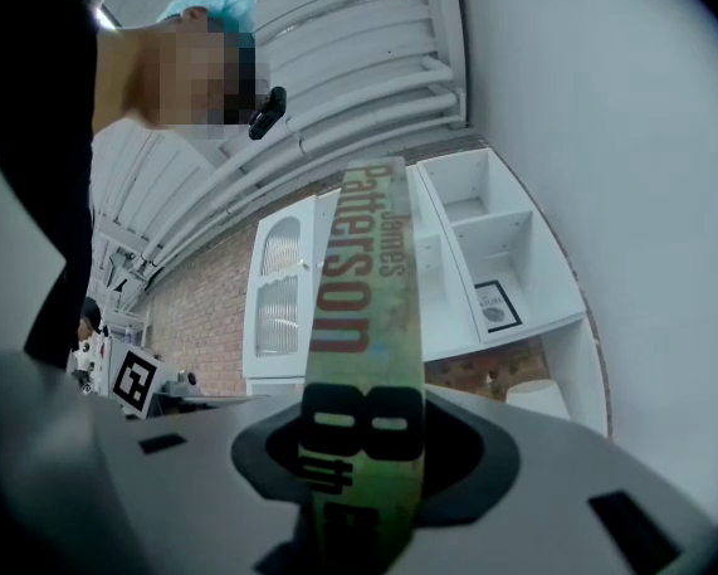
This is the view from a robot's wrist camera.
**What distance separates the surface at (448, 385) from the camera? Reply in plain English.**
The image puts the surface at (448, 385) at a depth of 61.1cm.

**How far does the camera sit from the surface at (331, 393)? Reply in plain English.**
The camera sees the surface at (331, 393) at a depth of 6.5cm.

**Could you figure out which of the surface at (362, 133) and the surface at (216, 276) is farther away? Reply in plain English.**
Of the surface at (362, 133) and the surface at (216, 276), the camera is farther from the surface at (216, 276).

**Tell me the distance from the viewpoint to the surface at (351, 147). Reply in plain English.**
From where the picture was taken, the surface at (351, 147) is about 110.0cm away.

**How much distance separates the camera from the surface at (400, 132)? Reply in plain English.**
The camera sees the surface at (400, 132) at a depth of 101.1cm.

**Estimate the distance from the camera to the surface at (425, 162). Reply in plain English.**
The surface at (425, 162) is at a depth of 58.9cm.

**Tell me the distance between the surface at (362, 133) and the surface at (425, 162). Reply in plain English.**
The surface at (425, 162) lies at a distance from the surface at (362, 133) of about 77.5cm.

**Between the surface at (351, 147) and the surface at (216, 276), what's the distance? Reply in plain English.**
From the surface at (351, 147) to the surface at (216, 276) it is 143.8cm.

